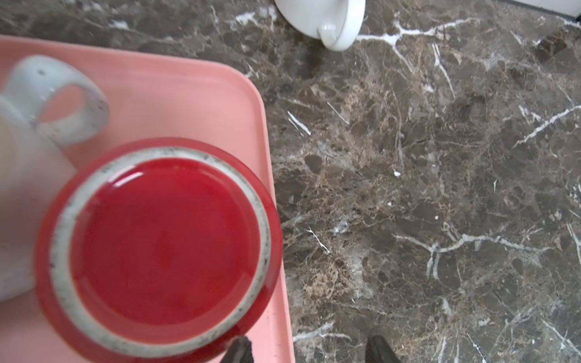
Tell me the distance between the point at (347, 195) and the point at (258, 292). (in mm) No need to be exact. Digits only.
143

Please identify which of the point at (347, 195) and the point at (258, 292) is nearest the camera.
point at (258, 292)

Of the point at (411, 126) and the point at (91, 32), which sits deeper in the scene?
point at (411, 126)

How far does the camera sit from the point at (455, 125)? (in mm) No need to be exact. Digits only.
293

